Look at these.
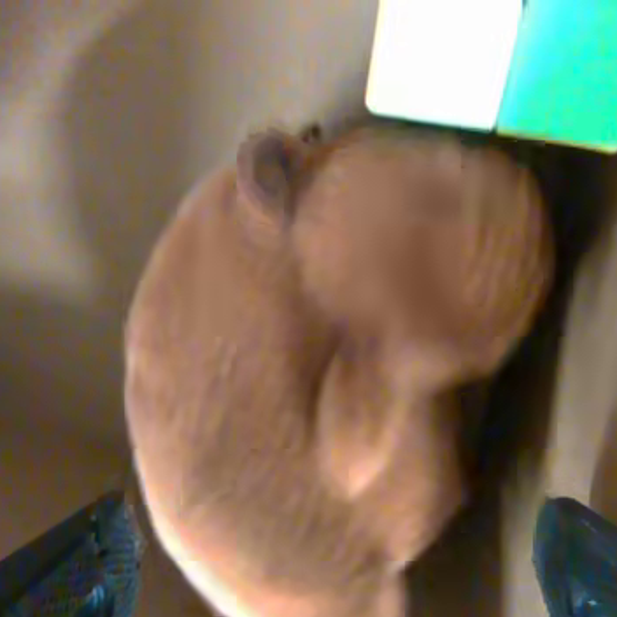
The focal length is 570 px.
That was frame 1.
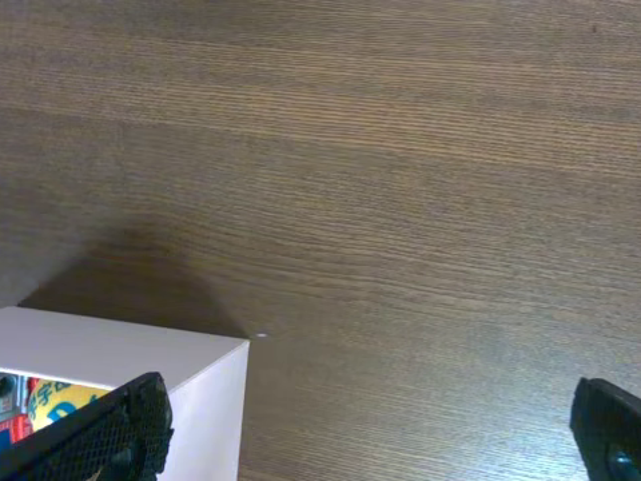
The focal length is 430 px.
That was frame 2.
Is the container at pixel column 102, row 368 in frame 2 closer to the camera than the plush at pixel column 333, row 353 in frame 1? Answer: no
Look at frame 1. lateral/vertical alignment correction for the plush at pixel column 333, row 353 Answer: left by 0.2 cm / up by 1.9 cm
